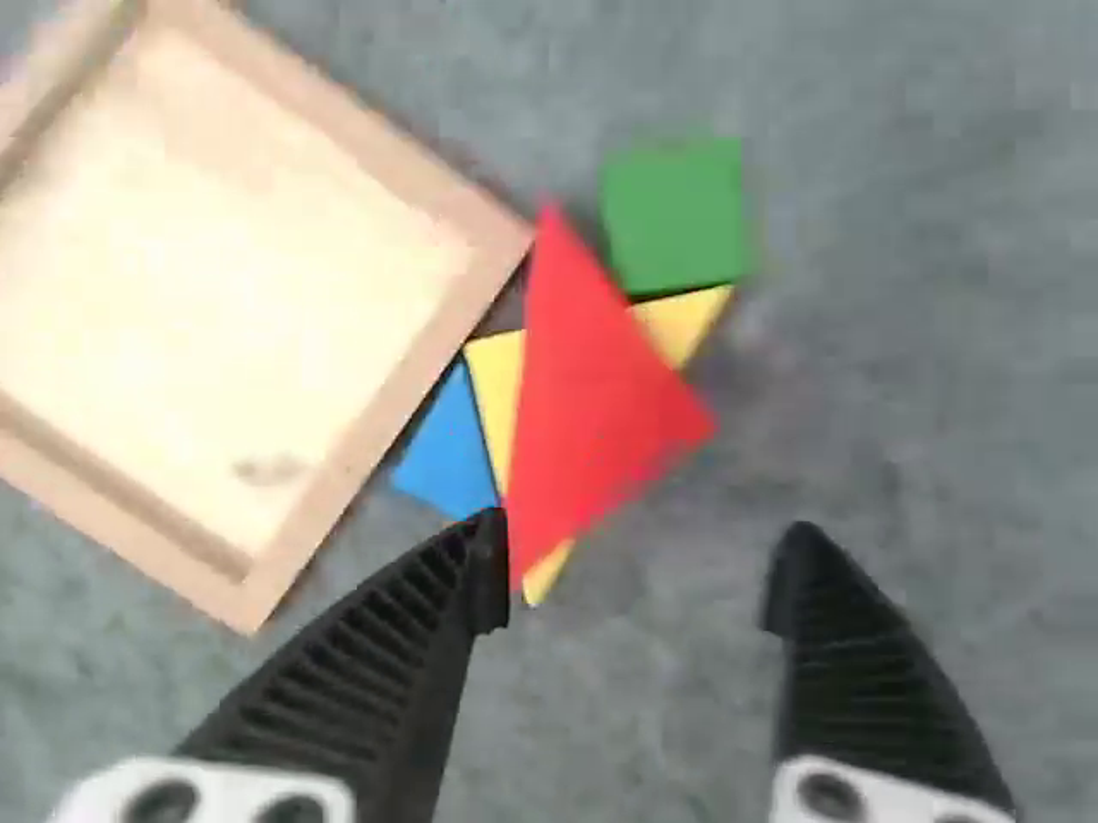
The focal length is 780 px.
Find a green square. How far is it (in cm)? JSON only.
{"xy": [673, 213], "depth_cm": 21.1}
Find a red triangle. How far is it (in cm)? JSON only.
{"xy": [592, 386], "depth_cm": 20.3}
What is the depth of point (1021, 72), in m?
0.229
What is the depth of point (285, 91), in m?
0.203
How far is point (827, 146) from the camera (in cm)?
22.4
